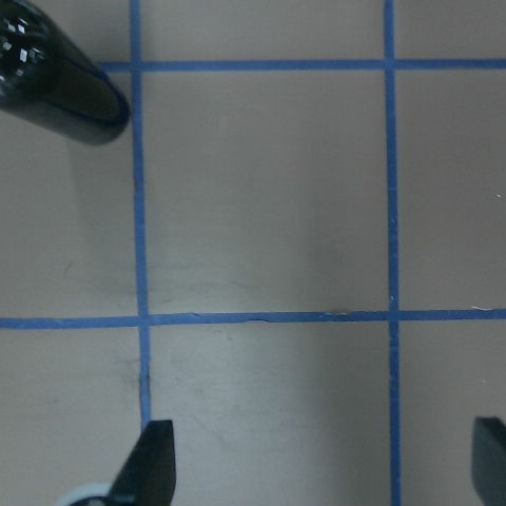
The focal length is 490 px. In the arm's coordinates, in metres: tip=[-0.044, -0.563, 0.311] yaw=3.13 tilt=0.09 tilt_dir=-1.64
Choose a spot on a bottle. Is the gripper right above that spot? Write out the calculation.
Bottle: pixel (11, 57)
Where the gripper would land: (293, 308)
Gap right in the image ≈ -0.173 m
Gap up in the image ≈ 0.176 m
Image right, in the arm's axes = (cos(yaw), sin(yaw)) = (cos(3.13), sin(3.13)) = (-1.000, 0.012)
Image up, in the arm's axes = (-sin(yaw), cos(yaw)) = (-0.012, -1.000)
Move = gap right × image right + gap up × image up = -0.173 × (-1.000, 0.012) + 0.176 × (-0.012, -1.000) = (0.171, -0.178) m
Goal = tip + move = (-0.044, -0.563) + (0.171, -0.178) = (0.127, -0.741) m
Length of the move = √(0.171² + (-0.178)²) = 0.247 m
Lined up (within 0.02 m)? 0.247 ≥ 0.02, so no
